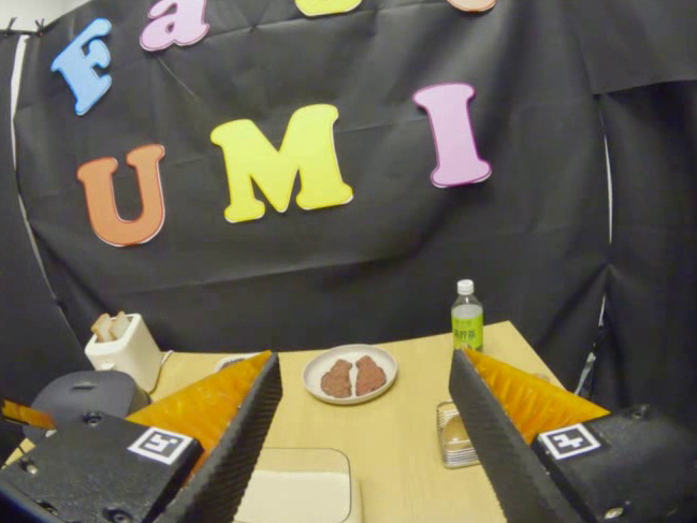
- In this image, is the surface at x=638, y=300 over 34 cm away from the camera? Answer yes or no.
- Yes
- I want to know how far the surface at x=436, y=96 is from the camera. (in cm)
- The surface at x=436, y=96 sits about 79.2 cm away.
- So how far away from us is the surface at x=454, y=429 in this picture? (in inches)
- Approximately 16.4 in.
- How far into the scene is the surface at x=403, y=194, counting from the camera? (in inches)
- The surface at x=403, y=194 sits about 34.1 in away.
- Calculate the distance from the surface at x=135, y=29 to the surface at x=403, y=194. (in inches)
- The distance is about 39.8 in.
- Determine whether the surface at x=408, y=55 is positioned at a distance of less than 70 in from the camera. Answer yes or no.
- Yes
